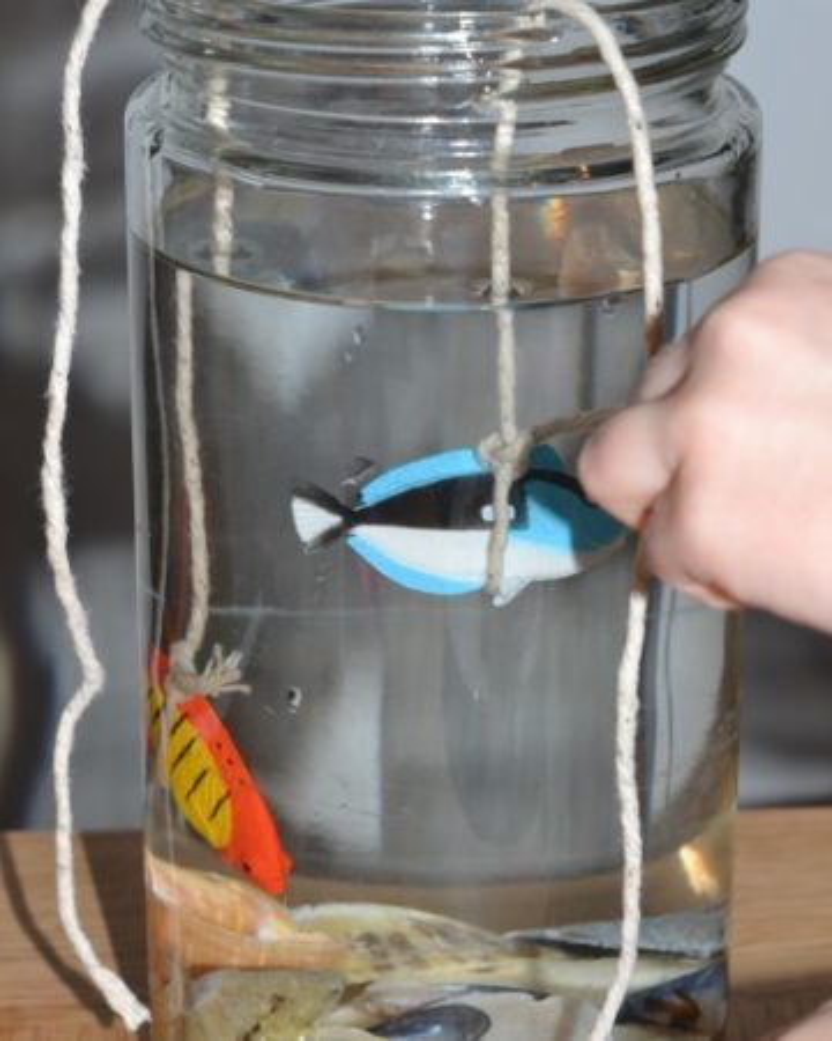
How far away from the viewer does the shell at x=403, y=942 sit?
The shell at x=403, y=942 sits about 66.8 cm away.
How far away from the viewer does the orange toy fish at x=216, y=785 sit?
The orange toy fish at x=216, y=785 sits about 66.0 cm away.
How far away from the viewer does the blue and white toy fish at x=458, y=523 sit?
The blue and white toy fish at x=458, y=523 sits about 63.2 cm away.
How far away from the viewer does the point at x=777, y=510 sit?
The point at x=777, y=510 sits about 52.8 cm away.
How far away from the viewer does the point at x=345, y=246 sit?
The point at x=345, y=246 sits about 64.9 cm away.
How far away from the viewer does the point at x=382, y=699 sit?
The point at x=382, y=699 sits about 67.3 cm away.
